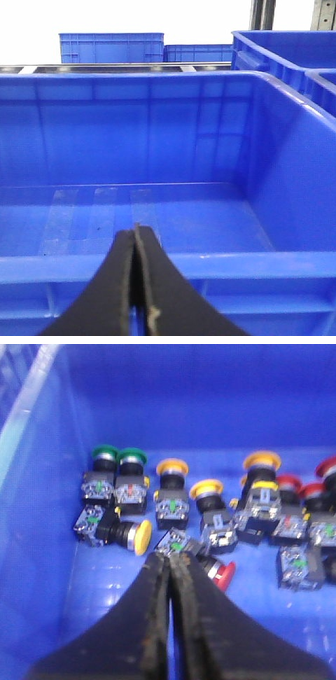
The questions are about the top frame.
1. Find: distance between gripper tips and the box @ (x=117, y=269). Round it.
~0.03 meters
